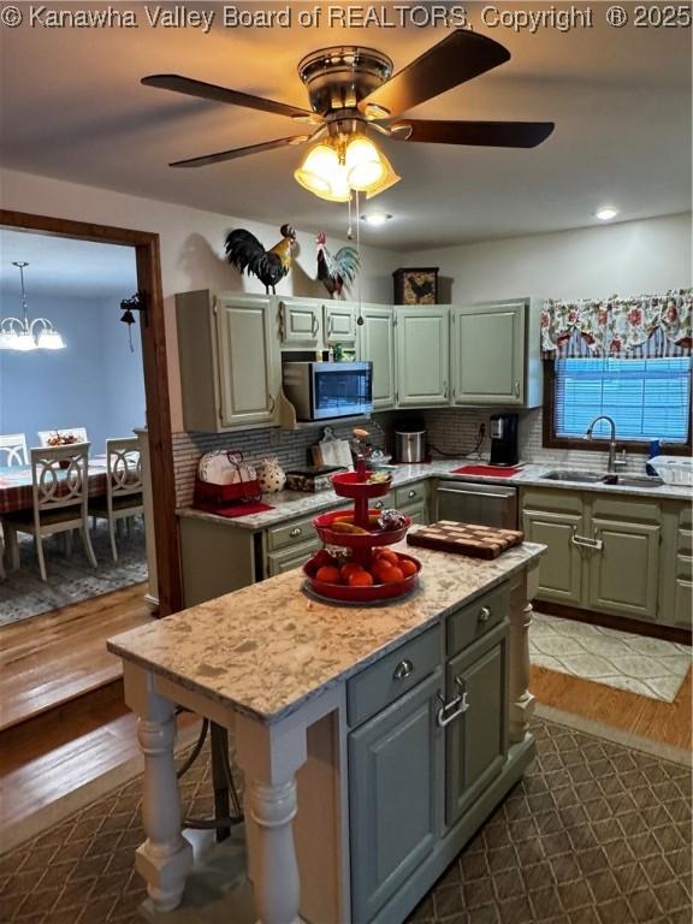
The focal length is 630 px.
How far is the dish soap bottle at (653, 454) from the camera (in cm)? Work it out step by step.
Endpoints: (656, 439), (650, 476)
Physical size ≈ 23.2 cm
Size in the image = √((656 - 650)² + (476 - 439)²) = 37 px
Distance from the camera = focal length × physical size / size in the image = 630 × 23.2 / 37 = 395.0 cm
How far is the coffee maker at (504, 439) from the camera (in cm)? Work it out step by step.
Endpoints: (505, 412), (505, 466)
Physical size ≈ 38.4 cm
Size in the image = 466 - 412 = 54 px
Distance from the camera = focal length × physical size / size in the image = 630 × 38.4 / 54 = 448.0 cm
